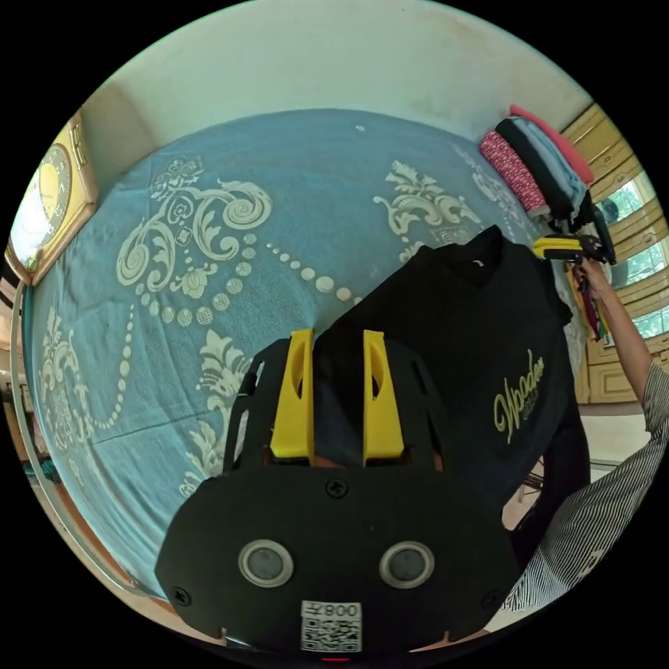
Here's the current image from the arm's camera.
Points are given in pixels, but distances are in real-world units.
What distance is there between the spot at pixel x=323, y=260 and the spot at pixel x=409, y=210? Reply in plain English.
Somewhere around 17.1 cm.
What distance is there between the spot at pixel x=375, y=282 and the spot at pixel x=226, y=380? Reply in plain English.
Somewhere around 19.1 cm.
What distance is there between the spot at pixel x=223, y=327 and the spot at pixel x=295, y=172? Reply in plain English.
Somewhere around 24.4 cm.
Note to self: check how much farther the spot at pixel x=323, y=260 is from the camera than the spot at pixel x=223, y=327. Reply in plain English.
3.0 cm.
